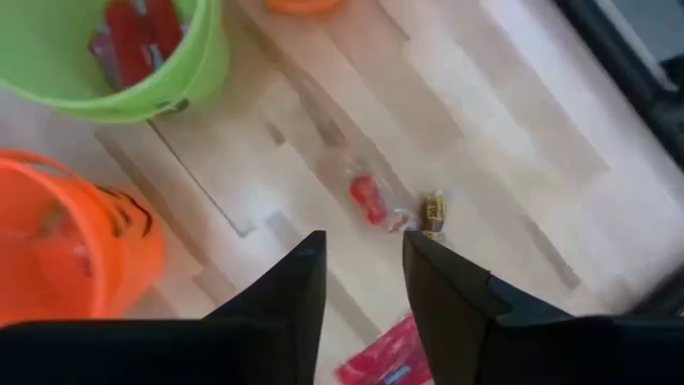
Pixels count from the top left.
- Could you estimate how far pixel (111, 21) is from the camera?
- 28.7 cm
- Need depth of the small red sweet located at (368, 200) from the camera.
- 31.6 cm
- Camera-to-pixel (390, 104) range?
- 31.7 cm
- Is pixel (44, 173) nearer the camera than pixel (339, 222) is?
- Yes
